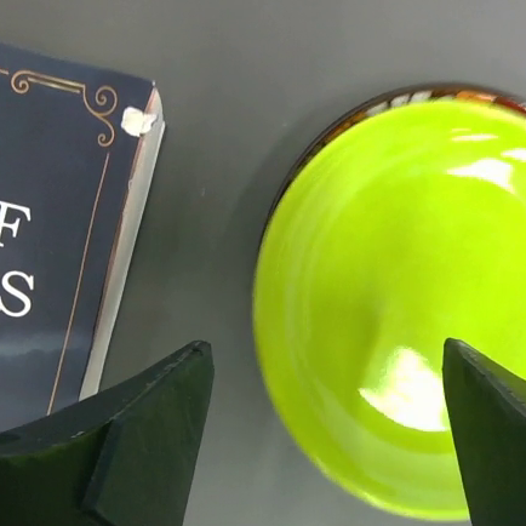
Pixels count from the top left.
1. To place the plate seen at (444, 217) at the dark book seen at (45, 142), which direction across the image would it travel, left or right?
left
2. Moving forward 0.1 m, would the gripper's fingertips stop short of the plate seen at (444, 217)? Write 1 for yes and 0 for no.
0
